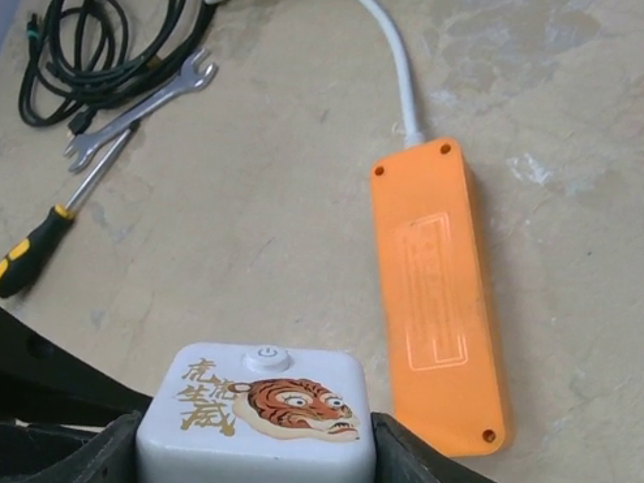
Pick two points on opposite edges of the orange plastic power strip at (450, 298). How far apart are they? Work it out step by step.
Real size ≈ 5.0 cm
Endpoints: (385, 305), (488, 294)
Size in pixels = √((488 − 385)² + (305 − 294)²) = 104 px
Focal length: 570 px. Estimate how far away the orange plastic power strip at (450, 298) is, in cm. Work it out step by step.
Distance = focal length × real size ÷ size in pixels = 570 × 5.0 ÷ 104 = 27.4 cm
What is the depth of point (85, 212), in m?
0.493
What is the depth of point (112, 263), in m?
0.458
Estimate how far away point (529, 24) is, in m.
0.310
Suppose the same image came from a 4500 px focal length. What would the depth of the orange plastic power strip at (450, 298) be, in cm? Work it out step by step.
Distance = focal length × real size ÷ size in pixels = 4500 × 5.0 ÷ 104 = 216.3 cm
